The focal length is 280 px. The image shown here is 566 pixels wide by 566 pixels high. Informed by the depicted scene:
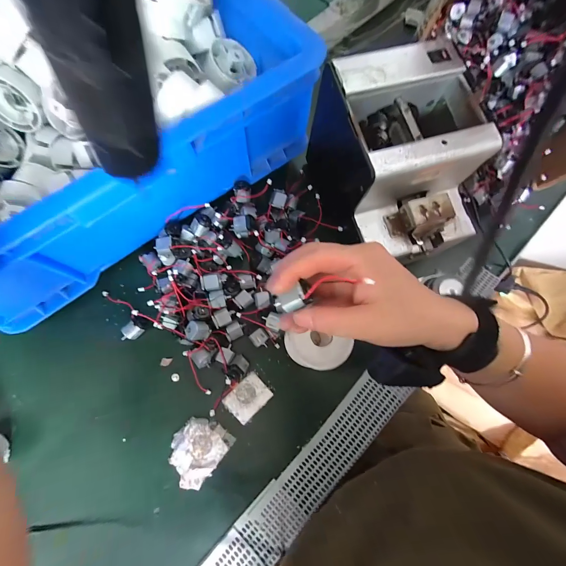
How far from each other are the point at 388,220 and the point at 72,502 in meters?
0.448

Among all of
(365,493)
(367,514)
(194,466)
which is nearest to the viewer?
(367,514)

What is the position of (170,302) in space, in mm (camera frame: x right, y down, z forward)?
(-122, 21, 304)

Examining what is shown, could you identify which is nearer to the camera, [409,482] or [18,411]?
[409,482]

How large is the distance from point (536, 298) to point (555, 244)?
236 millimetres

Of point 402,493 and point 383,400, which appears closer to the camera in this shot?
point 402,493

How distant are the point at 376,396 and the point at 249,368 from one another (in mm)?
152

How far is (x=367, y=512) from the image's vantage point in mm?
204

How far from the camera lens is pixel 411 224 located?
10.80 inches

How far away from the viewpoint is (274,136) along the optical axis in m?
0.322

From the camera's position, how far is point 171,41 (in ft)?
0.911

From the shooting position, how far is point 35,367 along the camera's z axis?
1.031ft

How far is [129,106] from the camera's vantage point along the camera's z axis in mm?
105

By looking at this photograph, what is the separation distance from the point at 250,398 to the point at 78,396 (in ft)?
0.672

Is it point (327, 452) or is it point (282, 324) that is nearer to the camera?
point (282, 324)

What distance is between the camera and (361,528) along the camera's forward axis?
0.636ft

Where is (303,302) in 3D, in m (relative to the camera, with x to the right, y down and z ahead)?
(0.014, 0.013, 0.194)

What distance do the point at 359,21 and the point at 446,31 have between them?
0.133 m

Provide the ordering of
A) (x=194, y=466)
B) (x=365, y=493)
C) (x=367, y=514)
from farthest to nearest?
(x=194, y=466) → (x=365, y=493) → (x=367, y=514)

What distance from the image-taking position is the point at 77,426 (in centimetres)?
32.3

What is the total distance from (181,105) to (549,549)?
1.239 feet

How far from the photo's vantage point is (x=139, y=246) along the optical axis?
0.332 m

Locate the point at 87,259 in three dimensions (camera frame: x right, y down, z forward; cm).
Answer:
(-20.9, -2.5, 30.0)
